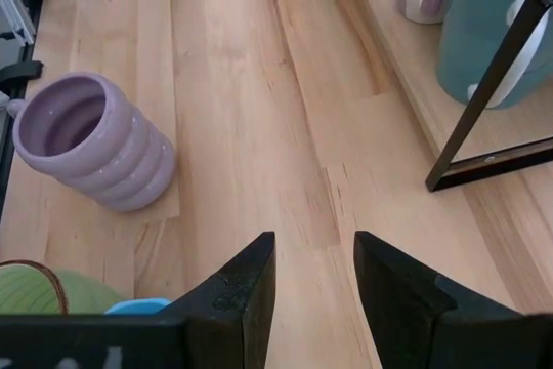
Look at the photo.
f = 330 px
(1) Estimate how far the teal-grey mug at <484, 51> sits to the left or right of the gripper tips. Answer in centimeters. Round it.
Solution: 12 cm to the right.
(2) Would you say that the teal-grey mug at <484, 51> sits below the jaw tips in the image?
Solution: No.
